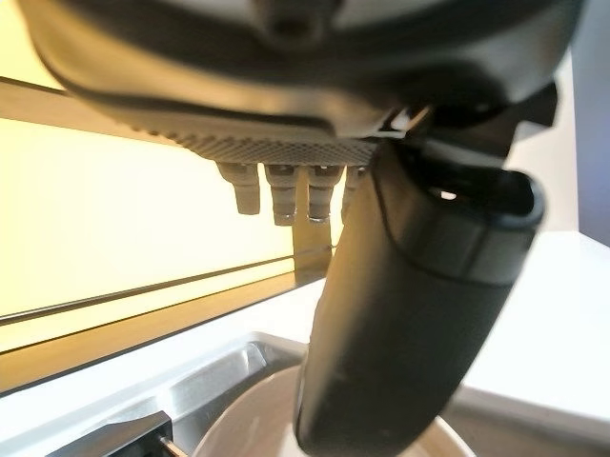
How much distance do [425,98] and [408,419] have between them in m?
0.073

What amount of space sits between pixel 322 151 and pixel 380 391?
0.202ft

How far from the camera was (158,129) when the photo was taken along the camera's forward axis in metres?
0.066

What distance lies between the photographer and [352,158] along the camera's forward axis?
0.259ft

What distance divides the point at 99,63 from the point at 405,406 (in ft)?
0.307

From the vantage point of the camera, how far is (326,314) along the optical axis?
0.251ft

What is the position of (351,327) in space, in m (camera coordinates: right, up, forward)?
(0.007, -0.020, 0.067)

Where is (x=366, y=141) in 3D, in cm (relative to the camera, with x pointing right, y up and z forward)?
(1.1, 2.3, 6.7)

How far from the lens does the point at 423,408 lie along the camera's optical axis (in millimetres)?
70

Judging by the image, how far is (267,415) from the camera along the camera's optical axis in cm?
16.5

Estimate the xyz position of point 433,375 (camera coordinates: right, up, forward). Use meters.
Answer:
(0.026, -0.031, 0.065)

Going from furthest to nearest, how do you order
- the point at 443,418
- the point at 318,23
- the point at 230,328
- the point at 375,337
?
the point at 230,328 > the point at 443,418 > the point at 375,337 > the point at 318,23

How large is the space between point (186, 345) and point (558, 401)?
341 millimetres

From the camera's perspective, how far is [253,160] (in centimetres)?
8.5

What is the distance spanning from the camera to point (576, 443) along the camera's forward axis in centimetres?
19.1

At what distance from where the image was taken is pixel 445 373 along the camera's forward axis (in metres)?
0.065

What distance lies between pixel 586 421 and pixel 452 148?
0.252 metres

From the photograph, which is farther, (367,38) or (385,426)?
(385,426)

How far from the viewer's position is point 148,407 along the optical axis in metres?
0.258

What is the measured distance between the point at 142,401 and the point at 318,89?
1.016ft

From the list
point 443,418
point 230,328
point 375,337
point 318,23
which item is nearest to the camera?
point 318,23

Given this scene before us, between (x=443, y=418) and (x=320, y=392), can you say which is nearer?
(x=320, y=392)

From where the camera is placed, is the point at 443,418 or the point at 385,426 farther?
the point at 443,418
